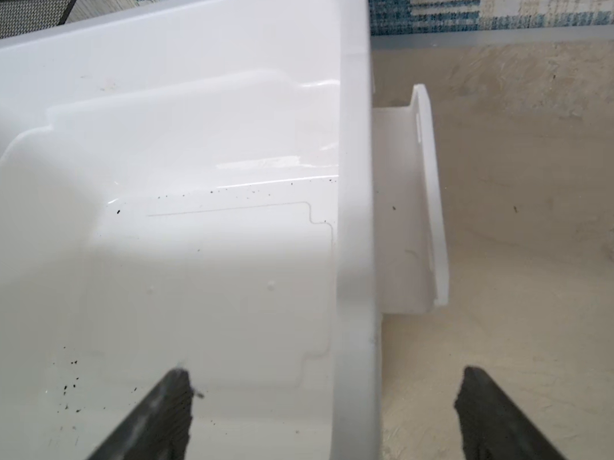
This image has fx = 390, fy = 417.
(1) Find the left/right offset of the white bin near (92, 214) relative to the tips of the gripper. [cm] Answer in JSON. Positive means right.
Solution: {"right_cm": -21.4}
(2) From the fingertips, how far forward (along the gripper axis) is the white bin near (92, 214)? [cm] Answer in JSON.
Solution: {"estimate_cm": 24.9}
